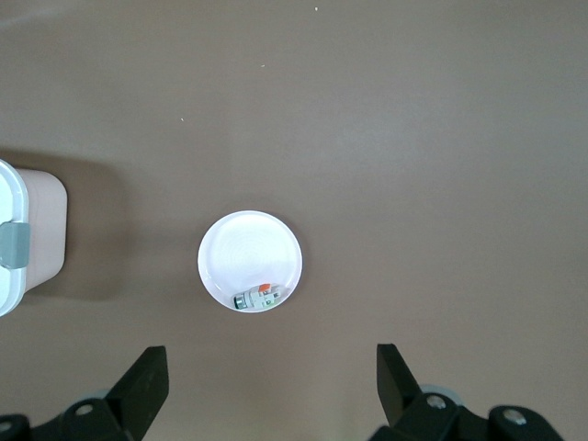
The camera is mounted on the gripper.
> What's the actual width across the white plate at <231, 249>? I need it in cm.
18.6 cm
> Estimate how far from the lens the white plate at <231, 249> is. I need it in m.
0.638 m
